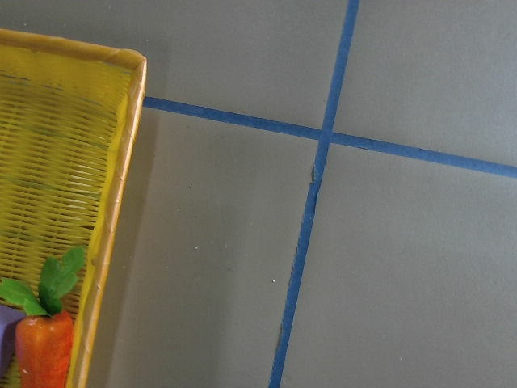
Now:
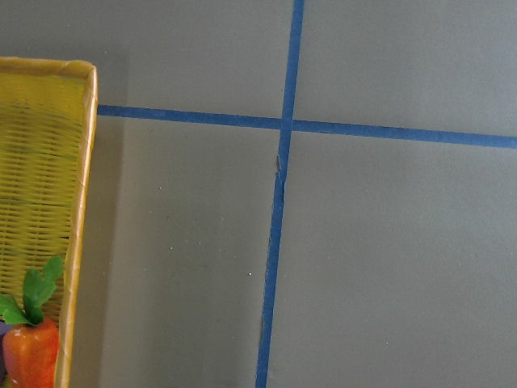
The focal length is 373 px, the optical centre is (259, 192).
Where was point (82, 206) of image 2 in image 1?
[119, 201]
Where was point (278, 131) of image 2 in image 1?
[316, 141]
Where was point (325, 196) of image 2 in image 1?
[356, 211]
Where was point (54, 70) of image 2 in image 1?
[101, 56]
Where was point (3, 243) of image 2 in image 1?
[19, 227]
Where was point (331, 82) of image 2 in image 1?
[374, 98]
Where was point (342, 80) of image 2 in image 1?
[386, 98]
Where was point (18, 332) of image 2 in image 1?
[33, 322]
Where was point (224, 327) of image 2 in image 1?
[243, 332]
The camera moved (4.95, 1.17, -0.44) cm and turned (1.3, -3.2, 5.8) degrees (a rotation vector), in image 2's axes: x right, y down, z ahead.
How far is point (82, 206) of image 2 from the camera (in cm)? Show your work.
Match in image 1: (119, 201)
Lens distortion: small
With the camera's turn undone = (119, 201) rotated by (-1.3, 3.2, -5.8) degrees = (144, 222)
Parallax in x = 144 - 82 = 62 px
Pixels from centre = 144 - 259 = -115 px
Depth = (focal length * move right - pixels from centre * move ahead) / parallax = (373 * 4.95 - (-115) * (-0.44)) / 62 = (1846.35 - 50.6) / 62 = 1795.75 / 62 = 29.0 cm
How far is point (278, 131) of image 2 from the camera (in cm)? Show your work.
Match in image 1: (316, 141)
Lens distortion: small
With the camera's turn undone = (316, 141) rotated by (-1.3, 3.2, -5.8) degrees = (332, 143)
Parallax in x = 332 - 278 = 54 px
Pixels from centre = 332 - 259 = 73 px
Depth = (focal length * move right - pixels from centre * move ahead) / parallax = (373 * 4.95 - 73 * (-0.44)) / 54 = (1846.35 - (-32.12)) / 54 = 1878.47 / 54 = 34.8 cm
